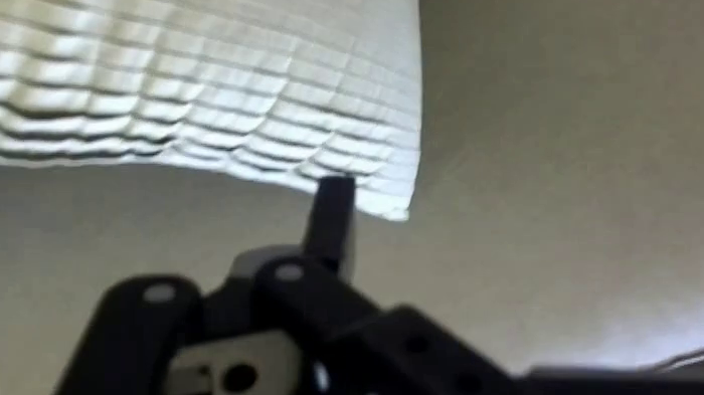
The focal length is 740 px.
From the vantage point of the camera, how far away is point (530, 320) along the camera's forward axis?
0.63 meters

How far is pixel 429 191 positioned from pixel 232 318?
51.0cm

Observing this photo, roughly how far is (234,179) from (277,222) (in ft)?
0.18

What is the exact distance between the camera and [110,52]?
0.36m

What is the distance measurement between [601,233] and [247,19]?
0.35m

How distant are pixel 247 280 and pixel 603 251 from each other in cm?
53.0

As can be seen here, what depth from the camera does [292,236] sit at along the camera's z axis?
643 millimetres

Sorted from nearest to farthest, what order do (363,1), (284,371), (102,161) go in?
(284,371) → (102,161) → (363,1)

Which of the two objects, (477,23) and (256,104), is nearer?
(256,104)

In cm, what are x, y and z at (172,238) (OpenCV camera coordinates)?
(-15.6, 3.5, 66.1)

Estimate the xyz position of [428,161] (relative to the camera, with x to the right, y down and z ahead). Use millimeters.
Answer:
(65, -31, 619)

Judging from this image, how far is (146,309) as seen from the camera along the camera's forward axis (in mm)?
108

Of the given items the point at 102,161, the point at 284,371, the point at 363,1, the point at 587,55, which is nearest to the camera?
the point at 284,371

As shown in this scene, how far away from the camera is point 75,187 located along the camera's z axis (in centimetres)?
66.6

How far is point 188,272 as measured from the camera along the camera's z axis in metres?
0.65

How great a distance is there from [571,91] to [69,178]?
0.44m

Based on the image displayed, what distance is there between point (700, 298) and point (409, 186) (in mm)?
257

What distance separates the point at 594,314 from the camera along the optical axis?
2.014ft

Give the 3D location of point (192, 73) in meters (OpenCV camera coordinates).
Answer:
(-0.084, -0.066, 0.392)

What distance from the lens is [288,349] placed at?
0.371 ft

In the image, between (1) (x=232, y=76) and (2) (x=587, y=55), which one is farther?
(2) (x=587, y=55)

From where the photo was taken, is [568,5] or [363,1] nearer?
[363,1]

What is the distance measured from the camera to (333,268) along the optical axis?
0.13 metres
